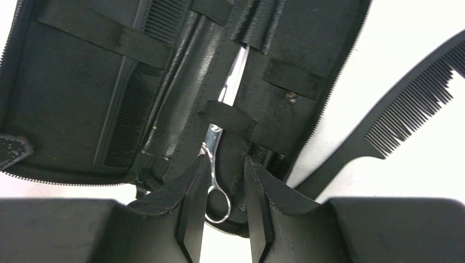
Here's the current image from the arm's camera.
- How far are the pincers' tips from the black comb at pixel (x=412, y=101) in meters? Answer in a sentence.
- Measured from the fingertips, the black comb at pixel (x=412, y=101) is 0.148 meters away.
- On which side, left or right, of the fingers is the black rectangular zip case at pixel (x=117, y=64)? Answer in a sentence.
- The side of the gripper that the black rectangular zip case at pixel (x=117, y=64) is on is the left.
- tcp to the black rectangular zip case at pixel (x=117, y=64) along the approach axis, how far
Give it in meters. Answer in a sentence.
- The axial distance from the jaws to the black rectangular zip case at pixel (x=117, y=64) is 0.061 meters.
